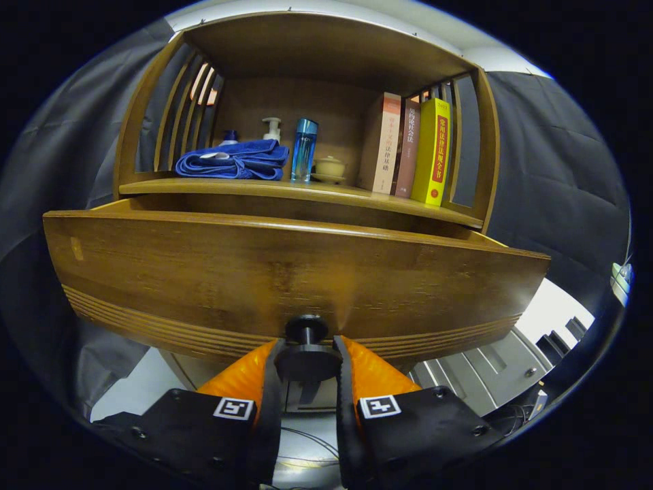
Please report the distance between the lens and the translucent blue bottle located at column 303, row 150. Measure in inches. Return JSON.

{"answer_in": 19.7}

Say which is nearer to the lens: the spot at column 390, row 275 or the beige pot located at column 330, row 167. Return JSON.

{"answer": "spot at column 390, row 275"}

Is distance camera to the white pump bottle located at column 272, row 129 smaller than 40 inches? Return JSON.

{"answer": true}

